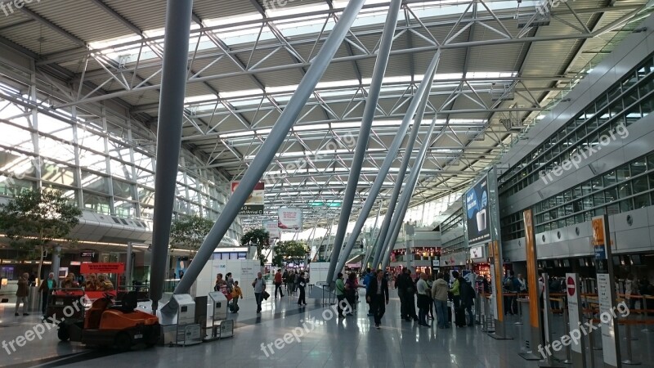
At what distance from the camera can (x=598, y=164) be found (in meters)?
17.6

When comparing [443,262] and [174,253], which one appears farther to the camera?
[443,262]

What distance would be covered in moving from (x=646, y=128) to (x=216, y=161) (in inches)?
1431

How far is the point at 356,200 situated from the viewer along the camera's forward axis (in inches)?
2719

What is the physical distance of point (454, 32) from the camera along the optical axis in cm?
2156

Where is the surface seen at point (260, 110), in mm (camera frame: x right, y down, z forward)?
(-4632, -5086, 31422)

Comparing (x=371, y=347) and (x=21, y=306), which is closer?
(x=371, y=347)

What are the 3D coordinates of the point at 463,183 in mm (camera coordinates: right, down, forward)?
(16917, -50, 55844)

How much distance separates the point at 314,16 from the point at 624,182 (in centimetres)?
1383

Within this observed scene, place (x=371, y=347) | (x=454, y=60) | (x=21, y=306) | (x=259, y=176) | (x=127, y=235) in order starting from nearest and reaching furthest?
(x=371, y=347) → (x=259, y=176) → (x=21, y=306) → (x=454, y=60) → (x=127, y=235)

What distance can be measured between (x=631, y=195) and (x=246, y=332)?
13521 millimetres

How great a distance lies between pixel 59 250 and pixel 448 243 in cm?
4529

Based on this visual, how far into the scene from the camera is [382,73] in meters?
15.5

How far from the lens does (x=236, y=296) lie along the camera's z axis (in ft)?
58.0

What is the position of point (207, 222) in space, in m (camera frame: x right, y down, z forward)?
(-8.63, 2.80, 32.56)

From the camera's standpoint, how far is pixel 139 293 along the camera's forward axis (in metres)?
16.8

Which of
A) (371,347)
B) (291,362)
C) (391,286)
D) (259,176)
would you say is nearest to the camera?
(291,362)

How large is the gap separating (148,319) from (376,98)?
9963 millimetres

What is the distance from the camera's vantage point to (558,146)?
2219 cm

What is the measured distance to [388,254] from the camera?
1265 inches

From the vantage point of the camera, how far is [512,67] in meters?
25.0

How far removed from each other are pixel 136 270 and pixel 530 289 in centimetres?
2086

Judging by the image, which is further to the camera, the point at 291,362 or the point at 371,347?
the point at 371,347
